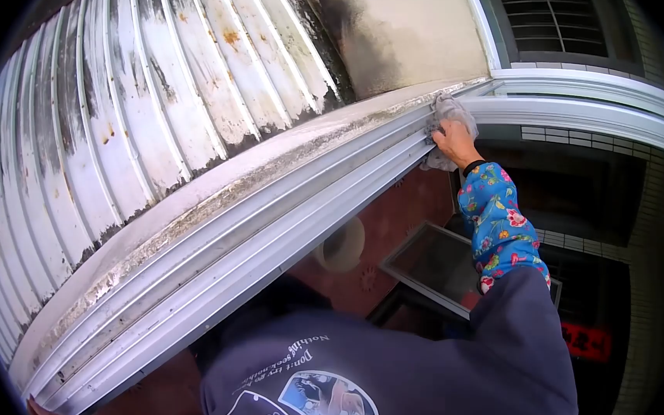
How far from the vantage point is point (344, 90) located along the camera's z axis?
1.61m

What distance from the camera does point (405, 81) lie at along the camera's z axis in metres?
1.24

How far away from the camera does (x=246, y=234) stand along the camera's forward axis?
28.4 centimetres

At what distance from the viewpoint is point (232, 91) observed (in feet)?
3.97

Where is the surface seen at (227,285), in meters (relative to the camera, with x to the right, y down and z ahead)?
(-0.128, 0.094, 0.261)

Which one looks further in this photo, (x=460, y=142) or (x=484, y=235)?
(x=460, y=142)

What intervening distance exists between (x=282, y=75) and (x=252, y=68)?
0.666ft

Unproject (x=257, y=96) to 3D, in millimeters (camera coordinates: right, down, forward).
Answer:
(-451, -669, 1288)

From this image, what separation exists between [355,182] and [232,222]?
7.79 inches

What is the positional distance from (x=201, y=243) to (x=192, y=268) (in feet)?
0.11

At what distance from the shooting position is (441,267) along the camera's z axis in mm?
1455

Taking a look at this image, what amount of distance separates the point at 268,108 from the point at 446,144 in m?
1.22

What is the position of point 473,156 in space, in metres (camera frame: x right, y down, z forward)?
(0.254, -0.094, 0.373)

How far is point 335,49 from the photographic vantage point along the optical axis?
148.6cm

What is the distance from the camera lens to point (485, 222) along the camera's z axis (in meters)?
0.30

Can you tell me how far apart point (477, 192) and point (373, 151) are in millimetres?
191

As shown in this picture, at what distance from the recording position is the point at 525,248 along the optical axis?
0.781ft

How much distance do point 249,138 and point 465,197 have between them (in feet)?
4.01

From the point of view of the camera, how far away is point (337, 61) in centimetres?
153.5
